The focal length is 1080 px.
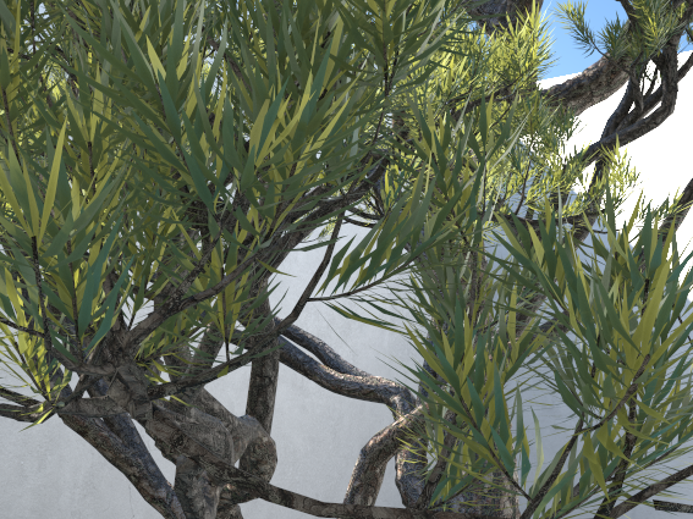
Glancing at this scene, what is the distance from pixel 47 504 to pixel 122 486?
0.37 metres

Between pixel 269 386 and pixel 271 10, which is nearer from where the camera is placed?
pixel 271 10

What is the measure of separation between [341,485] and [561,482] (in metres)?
5.54

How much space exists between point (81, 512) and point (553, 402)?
99.9 inches

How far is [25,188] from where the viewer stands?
0.19m

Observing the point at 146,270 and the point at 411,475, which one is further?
the point at 411,475

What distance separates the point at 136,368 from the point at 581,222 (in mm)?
1345

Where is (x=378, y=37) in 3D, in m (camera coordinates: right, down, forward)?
(0.01, -0.06, 0.29)

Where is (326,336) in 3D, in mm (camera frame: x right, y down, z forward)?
(-104, 406, 5680)

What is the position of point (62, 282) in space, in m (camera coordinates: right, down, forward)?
(-0.07, 0.01, 0.25)

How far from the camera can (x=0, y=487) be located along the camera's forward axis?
442 cm

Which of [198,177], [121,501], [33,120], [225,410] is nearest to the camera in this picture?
[198,177]

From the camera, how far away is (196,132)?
227 mm

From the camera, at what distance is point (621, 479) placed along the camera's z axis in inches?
11.9

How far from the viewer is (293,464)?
5495 millimetres

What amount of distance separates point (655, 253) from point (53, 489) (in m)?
4.63

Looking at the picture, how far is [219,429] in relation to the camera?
83 centimetres

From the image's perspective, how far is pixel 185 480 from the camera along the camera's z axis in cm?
68

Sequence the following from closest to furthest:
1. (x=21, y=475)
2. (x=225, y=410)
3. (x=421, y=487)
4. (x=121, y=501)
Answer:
(x=225, y=410) < (x=421, y=487) < (x=21, y=475) < (x=121, y=501)

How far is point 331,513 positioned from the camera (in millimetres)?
341

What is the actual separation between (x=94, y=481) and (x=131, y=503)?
0.22 m

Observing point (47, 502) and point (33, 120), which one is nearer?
point (33, 120)

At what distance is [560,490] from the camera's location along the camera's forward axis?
307 millimetres
